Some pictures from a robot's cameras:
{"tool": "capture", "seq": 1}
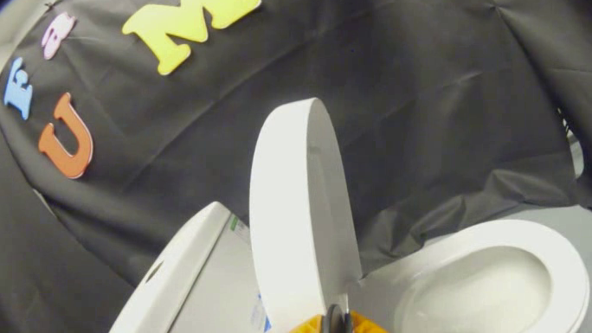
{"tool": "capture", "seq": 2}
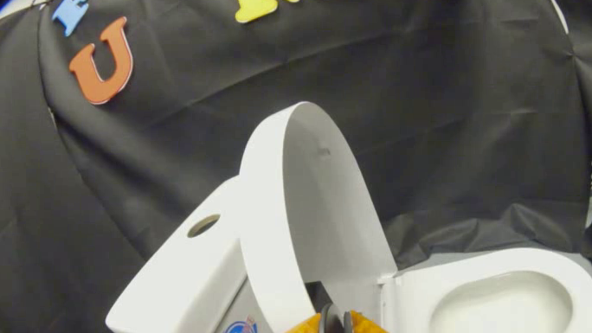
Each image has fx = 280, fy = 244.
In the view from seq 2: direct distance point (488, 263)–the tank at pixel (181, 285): 20.7 inches
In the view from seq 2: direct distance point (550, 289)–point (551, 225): 26.7 inches
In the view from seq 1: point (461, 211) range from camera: 40.2 inches
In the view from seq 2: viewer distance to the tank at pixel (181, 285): 7.7 inches
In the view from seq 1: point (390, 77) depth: 34.0 inches
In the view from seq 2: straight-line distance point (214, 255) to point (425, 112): 33.9 inches
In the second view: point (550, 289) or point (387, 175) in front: Point (550, 289)
